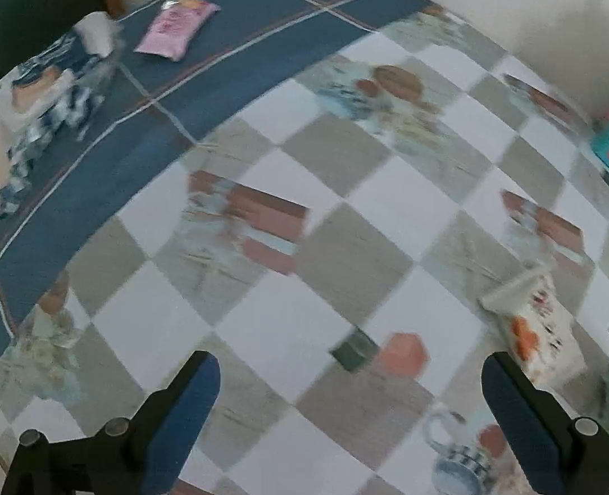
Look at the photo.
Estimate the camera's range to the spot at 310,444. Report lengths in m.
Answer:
0.178 m
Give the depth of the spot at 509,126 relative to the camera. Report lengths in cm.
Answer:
27.4 cm
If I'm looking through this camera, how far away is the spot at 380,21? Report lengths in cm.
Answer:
32.3 cm
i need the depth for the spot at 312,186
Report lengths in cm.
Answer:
23.9 cm
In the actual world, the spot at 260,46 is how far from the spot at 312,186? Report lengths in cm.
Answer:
17.2 cm
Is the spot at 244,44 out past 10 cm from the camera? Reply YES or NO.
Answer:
YES
